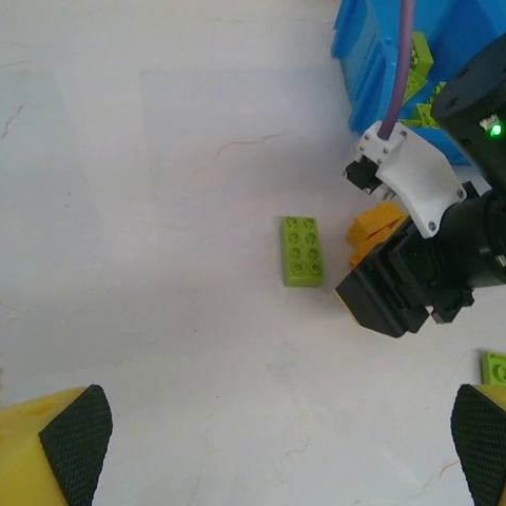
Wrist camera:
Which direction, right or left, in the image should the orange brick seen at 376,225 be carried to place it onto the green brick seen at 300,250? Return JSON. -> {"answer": "left"}
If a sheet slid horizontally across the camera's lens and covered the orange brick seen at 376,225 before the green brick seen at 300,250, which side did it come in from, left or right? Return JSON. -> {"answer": "right"}
